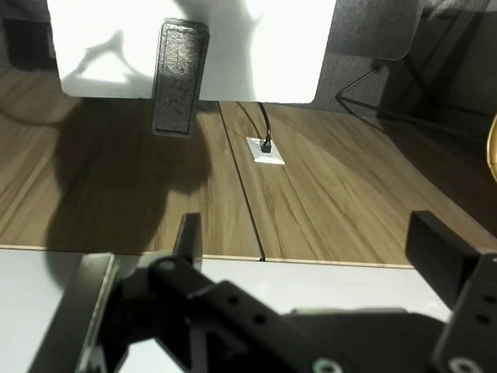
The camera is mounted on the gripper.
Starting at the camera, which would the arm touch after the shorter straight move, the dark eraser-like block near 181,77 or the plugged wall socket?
the dark eraser-like block
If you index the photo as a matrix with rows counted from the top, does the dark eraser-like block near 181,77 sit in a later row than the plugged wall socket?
no
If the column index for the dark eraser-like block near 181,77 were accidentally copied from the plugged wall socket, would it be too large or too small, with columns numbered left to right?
too large
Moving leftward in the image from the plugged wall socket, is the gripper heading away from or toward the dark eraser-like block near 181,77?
toward
